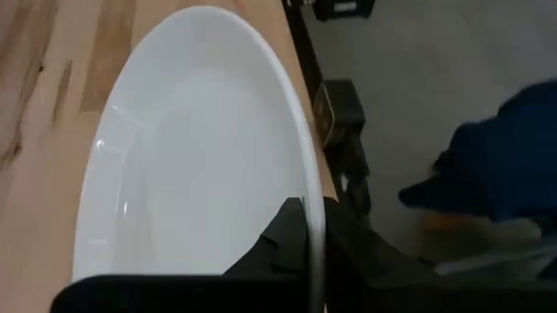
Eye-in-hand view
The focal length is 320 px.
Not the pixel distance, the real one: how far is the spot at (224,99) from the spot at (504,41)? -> 1767 mm.
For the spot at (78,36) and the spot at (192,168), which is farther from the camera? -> The spot at (78,36).
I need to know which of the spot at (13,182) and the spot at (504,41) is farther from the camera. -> The spot at (504,41).
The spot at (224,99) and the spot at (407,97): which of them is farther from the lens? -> The spot at (407,97).
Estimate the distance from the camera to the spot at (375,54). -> 1416 mm.
